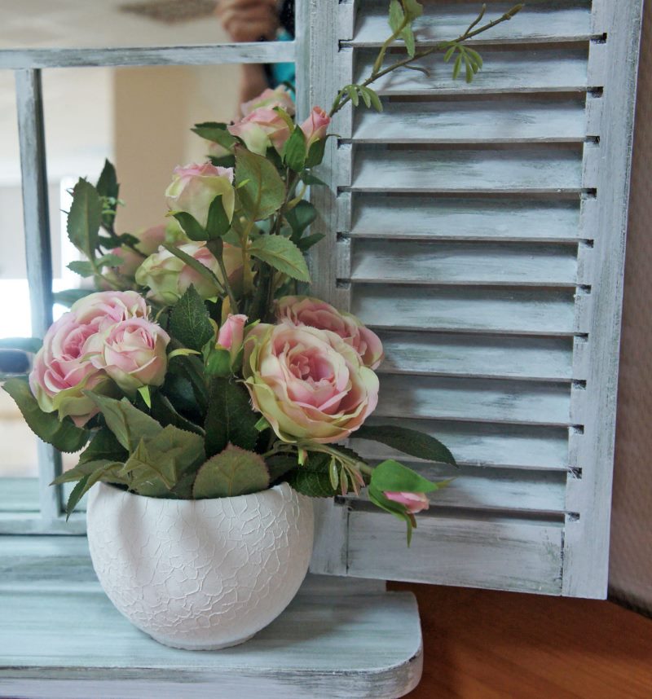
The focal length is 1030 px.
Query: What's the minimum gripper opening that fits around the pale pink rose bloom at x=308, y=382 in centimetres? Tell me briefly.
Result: Best guess: 7.6 centimeters.
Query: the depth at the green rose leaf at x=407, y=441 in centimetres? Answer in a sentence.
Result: I'd estimate 62.7 centimeters.
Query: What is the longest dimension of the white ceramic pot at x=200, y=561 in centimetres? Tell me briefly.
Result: Around 12.0 centimeters long.
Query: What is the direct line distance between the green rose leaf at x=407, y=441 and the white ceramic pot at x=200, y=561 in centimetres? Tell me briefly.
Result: Roughly 14.7 centimeters in a straight line.
